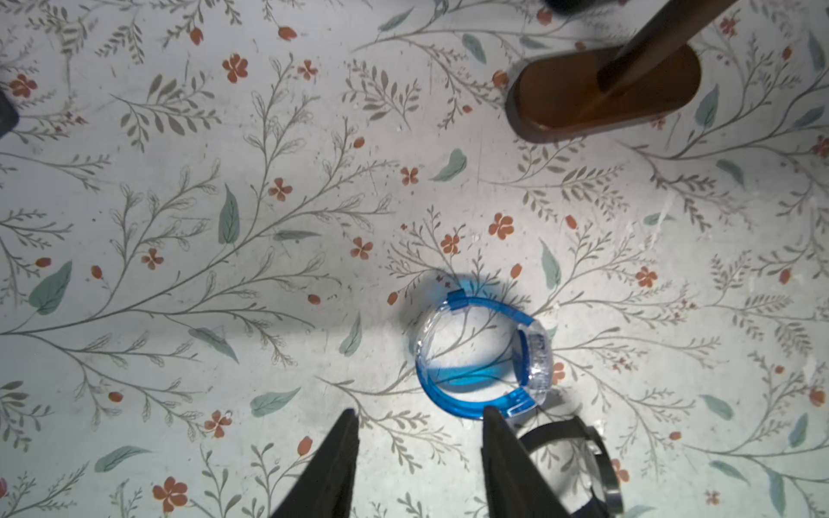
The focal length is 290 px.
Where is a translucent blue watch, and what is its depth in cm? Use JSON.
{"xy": [531, 360], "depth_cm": 15.2}
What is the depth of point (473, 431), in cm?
18.4
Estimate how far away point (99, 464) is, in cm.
17.2
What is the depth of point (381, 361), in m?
0.183
